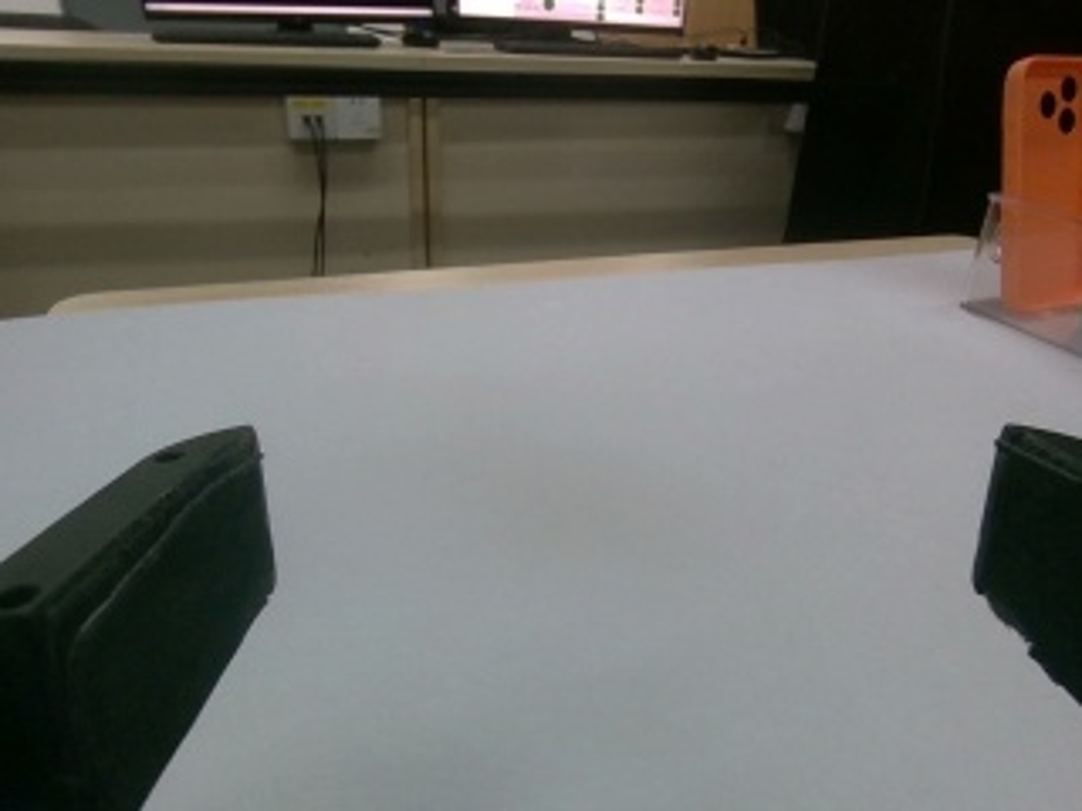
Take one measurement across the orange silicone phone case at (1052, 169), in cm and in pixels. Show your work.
True size ≈ 15.6 cm
Endpoints: (1047, 310), (1056, 60)
Size in the image = √((1056 - 1047)² + (310 - 60)²) = 250 px
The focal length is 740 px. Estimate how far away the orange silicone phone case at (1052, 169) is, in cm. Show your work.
Depth = focal length · true size / size in the image = 740 · 15.6 / 250 = 46.2 cm
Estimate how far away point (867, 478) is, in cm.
29.6
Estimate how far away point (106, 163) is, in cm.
127.1
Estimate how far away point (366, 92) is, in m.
1.333
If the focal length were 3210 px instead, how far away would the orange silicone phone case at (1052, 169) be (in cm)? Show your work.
Depth = focal length · true size / size in the image = 3210 · 15.6 / 250 = 200.3 cm
